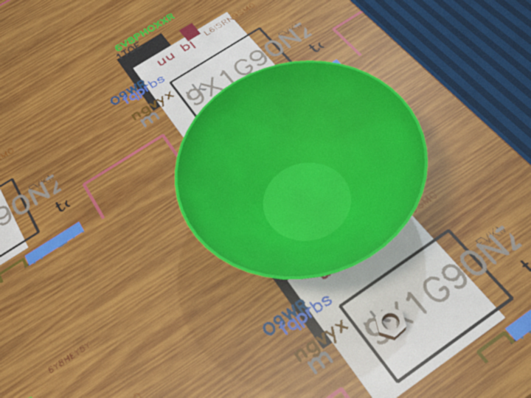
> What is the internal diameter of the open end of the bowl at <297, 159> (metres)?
0.18 metres
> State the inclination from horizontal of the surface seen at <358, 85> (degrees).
60 degrees
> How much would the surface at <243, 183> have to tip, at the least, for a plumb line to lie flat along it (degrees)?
47 degrees
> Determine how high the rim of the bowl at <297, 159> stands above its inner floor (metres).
0.06 metres
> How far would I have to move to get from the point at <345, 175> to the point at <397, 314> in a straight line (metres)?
0.12 metres
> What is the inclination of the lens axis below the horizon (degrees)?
60 degrees
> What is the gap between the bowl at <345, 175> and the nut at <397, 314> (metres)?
0.04 metres
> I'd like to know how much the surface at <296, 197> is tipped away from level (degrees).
0 degrees
